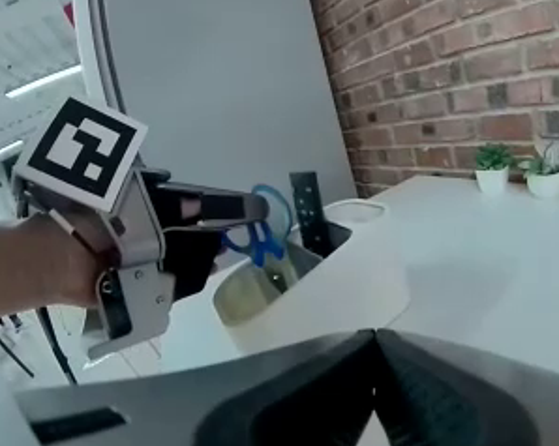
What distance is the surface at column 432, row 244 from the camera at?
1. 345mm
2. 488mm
1
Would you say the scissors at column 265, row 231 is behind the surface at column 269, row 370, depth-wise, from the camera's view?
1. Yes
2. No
1
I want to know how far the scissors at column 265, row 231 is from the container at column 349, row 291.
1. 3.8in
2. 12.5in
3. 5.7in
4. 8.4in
1
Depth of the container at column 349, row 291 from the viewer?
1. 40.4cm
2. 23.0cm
2
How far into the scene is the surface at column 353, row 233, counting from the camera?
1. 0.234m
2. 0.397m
1
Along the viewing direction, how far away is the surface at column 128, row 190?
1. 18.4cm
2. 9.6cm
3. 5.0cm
1
